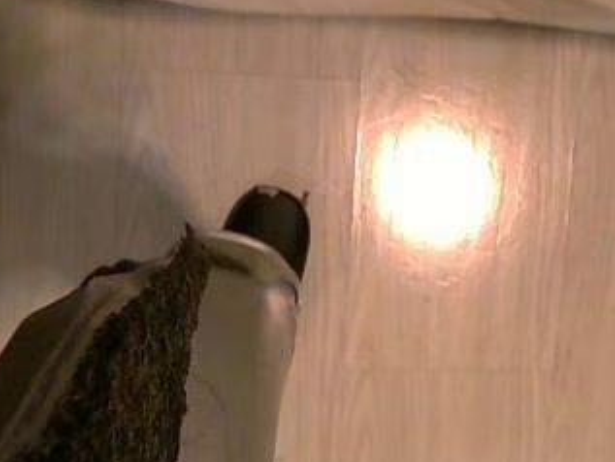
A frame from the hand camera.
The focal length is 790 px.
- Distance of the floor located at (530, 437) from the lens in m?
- Its depth is about 0.696 meters.
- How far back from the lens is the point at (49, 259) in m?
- It's about 0.659 meters away.
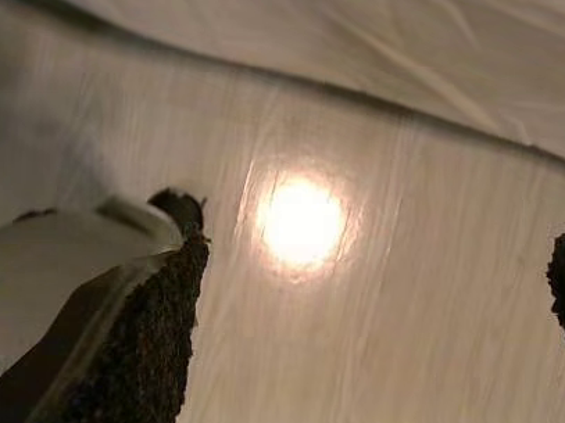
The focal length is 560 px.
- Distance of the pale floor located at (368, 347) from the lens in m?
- Its depth is about 0.693 meters.
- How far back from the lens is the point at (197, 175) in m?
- It's about 0.635 meters away.
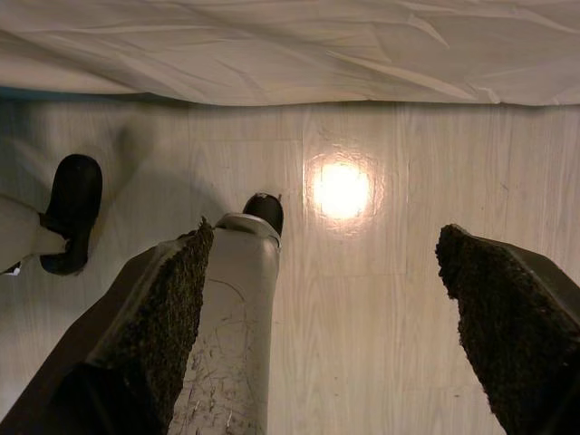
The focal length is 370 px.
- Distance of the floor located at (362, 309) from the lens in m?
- Its depth is about 0.675 meters.
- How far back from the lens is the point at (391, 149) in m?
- It's about 0.637 meters away.
